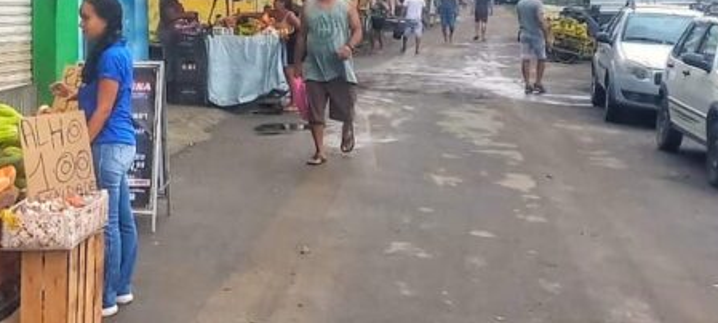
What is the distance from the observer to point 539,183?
12843mm

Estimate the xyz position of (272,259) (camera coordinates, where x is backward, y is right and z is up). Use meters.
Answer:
(-8.92, -0.58, -0.65)

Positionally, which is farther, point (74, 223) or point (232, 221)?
point (232, 221)

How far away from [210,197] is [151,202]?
5.63 feet

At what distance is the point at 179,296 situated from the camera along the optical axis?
25.5ft

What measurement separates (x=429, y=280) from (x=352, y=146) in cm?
567

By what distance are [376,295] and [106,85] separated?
2187mm

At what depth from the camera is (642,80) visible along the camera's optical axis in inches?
716

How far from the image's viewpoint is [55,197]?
6.34 m

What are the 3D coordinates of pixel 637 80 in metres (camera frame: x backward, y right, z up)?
(-18.22, 3.63, 1.06)

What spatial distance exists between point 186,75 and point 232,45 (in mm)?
811

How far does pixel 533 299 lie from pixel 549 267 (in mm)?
949

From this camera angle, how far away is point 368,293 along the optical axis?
810cm

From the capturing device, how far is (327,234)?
9861 millimetres

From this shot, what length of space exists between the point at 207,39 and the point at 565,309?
1141cm

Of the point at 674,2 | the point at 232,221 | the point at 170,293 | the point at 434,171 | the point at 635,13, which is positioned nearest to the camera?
the point at 170,293

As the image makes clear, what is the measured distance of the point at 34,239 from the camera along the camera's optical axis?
6.04m

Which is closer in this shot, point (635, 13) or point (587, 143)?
point (587, 143)

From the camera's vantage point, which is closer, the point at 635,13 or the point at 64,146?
the point at 64,146

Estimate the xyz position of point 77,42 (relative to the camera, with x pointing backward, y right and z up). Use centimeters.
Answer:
(-1545, -329, 140)

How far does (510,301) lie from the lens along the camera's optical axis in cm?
808

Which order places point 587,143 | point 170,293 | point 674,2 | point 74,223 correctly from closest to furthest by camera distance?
point 74,223 → point 170,293 → point 587,143 → point 674,2

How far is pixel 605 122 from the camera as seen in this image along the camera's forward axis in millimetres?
18831
